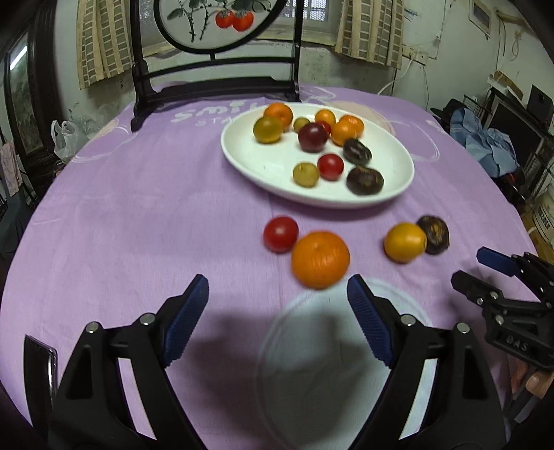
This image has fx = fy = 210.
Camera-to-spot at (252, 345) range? Approximately 13.0 centimetres.
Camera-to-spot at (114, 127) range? Approximately 34.1 centimetres.
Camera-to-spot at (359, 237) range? Approximately 19.4 centimetres.
